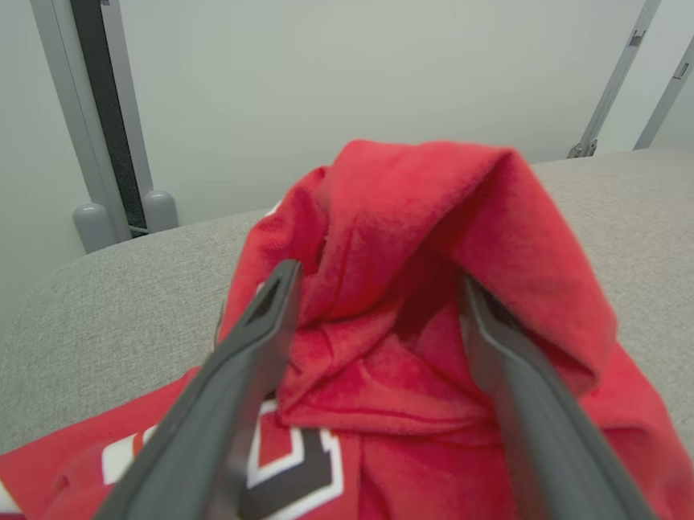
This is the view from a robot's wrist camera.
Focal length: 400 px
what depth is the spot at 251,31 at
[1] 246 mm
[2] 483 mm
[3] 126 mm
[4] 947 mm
2
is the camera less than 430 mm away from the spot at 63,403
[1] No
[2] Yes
2
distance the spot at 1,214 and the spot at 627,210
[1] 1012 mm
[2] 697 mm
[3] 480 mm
2
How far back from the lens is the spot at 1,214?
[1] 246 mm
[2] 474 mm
2
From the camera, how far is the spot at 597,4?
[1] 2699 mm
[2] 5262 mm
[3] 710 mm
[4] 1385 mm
3
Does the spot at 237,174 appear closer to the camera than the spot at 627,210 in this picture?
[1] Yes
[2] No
2
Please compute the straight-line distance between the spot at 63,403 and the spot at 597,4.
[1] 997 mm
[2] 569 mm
1
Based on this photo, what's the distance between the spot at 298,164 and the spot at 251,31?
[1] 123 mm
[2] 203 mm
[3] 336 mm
2
